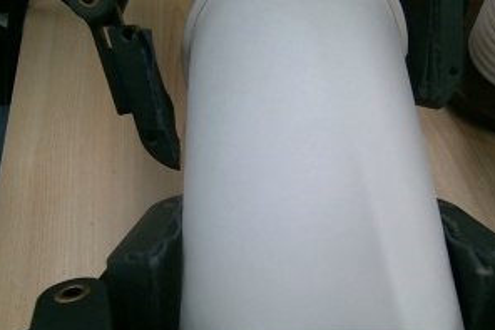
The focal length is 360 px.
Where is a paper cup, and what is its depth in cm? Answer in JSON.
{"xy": [321, 302], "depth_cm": 5.6}
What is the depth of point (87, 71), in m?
0.258
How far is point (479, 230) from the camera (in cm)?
7.5
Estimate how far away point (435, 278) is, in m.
0.064
